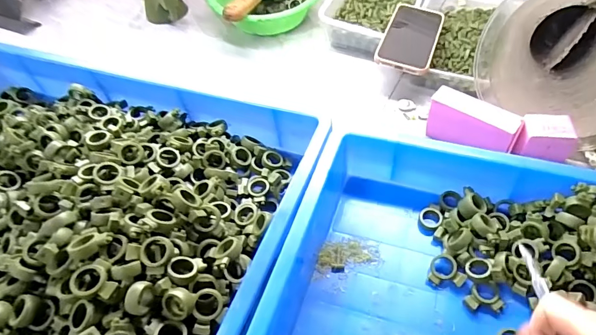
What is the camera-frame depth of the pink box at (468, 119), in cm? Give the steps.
Opposite edges: (429, 108), (515, 142)
Physical span across the line of sight ≈ 11.9 cm
Span in the image = √((515 - 429)² + (142 - 108)²) = 92 px
Focal length ≈ 390 px
Distance = focal length × physical span / span in the image = 390 × 11.9 / 92 = 50.4 cm
